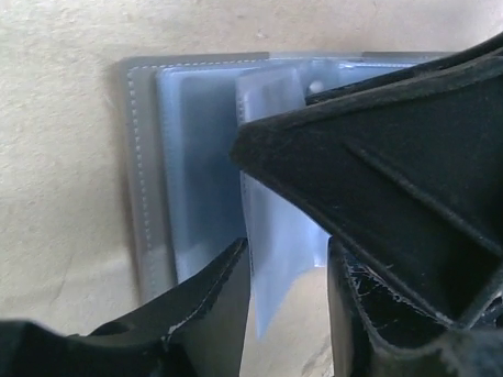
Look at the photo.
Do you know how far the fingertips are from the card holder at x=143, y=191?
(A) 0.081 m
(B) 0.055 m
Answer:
B
